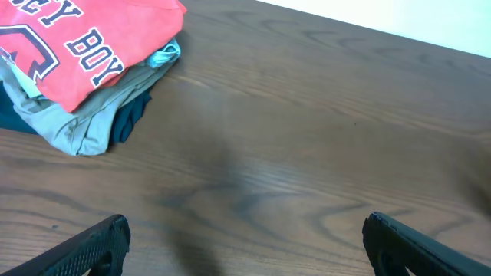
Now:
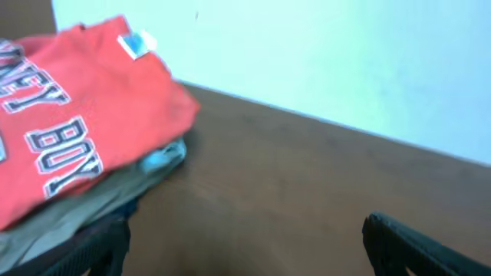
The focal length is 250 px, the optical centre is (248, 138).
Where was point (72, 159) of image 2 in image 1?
[101, 60]
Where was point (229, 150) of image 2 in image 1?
[217, 47]
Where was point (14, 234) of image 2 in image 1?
[77, 115]
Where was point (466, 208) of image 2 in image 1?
[413, 86]
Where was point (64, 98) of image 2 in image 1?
[78, 11]
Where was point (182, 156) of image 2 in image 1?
[177, 54]
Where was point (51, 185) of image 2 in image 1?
[94, 79]
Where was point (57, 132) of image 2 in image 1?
[83, 40]
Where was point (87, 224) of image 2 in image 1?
[120, 108]
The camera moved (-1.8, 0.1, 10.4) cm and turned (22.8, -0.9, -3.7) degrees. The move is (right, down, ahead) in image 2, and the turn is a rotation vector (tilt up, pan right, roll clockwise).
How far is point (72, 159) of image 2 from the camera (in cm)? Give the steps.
In image 1: (101, 60)
Lens distortion: small
Without the rotation = (101, 60) rotated by (-22.8, 0.9, 3.7) degrees = (115, 153)
Parallax in x = 115 - 72 = 43 px
Pixels from centre = 115 - 248 = -133 px
Depth = (focal length * move right - pixels from centre * move ahead) / parallax = (250 * (-1.8) - (-133) * 10.4) / 43 = (-450 - (-1383.2)) / 43 = 933.2 / 43 = 21.7 cm
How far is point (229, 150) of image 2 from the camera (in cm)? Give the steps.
In image 1: (217, 47)
Lens distortion: small
Without the rotation = (217, 47) rotated by (-22.8, 0.9, 3.7) degrees = (225, 149)
Parallax in x = 225 - 229 = -4 px, too small to triangulate
Depth ~ 46.2 cm
